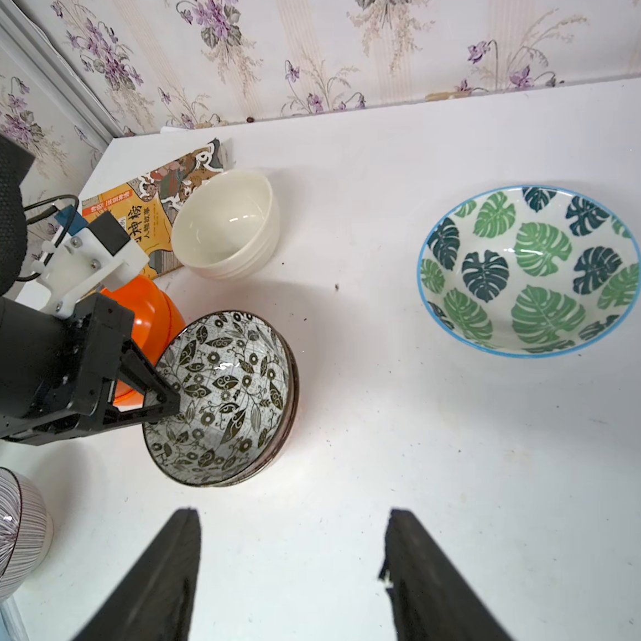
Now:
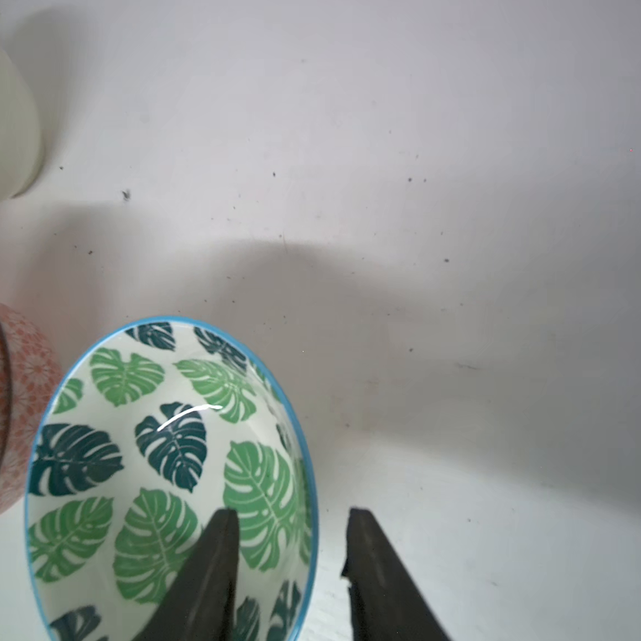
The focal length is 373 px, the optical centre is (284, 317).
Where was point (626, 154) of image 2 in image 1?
out of view
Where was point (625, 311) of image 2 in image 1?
out of view
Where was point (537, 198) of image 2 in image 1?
[634, 328]
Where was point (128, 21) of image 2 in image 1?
[340, 186]
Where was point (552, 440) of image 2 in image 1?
out of view
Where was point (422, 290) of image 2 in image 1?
[561, 371]
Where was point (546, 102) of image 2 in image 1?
hidden
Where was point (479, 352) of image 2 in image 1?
[602, 412]
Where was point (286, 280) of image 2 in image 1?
[462, 354]
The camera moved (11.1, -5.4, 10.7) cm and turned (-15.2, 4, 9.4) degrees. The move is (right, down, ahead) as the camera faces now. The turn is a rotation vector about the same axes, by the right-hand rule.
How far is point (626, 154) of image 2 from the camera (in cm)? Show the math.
Match in image 1: out of view, so can't triangulate
Estimated depth ≈ 13.7 cm
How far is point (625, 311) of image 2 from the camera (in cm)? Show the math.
Match in image 1: out of view, so can't triangulate
Estimated depth ≈ 13.0 cm
